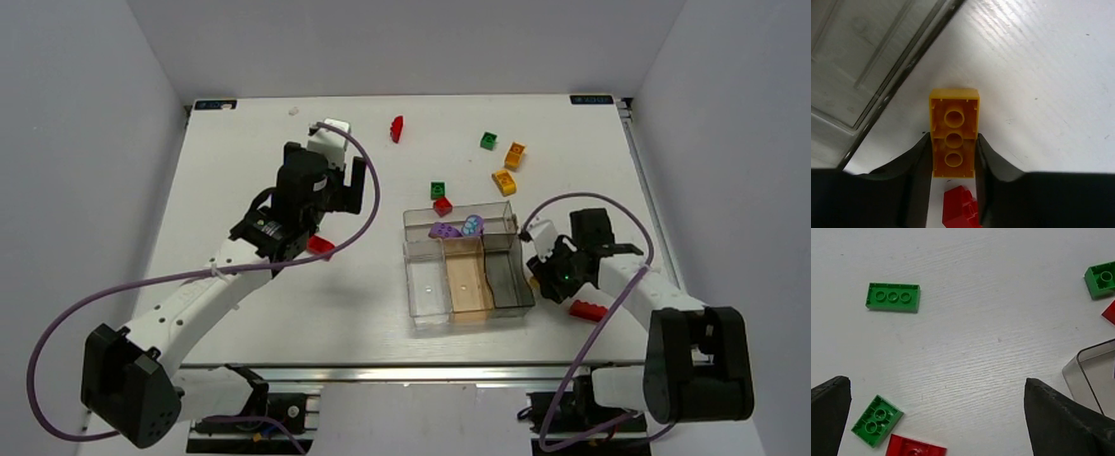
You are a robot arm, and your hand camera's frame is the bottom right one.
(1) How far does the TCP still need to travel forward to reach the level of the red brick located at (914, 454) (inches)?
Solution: 1.8 inches
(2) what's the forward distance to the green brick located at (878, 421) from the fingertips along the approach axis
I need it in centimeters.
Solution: 8.0 centimeters
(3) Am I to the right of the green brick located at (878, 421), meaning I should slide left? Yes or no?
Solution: yes
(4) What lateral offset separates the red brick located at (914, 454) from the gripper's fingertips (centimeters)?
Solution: left: 2.9 centimeters
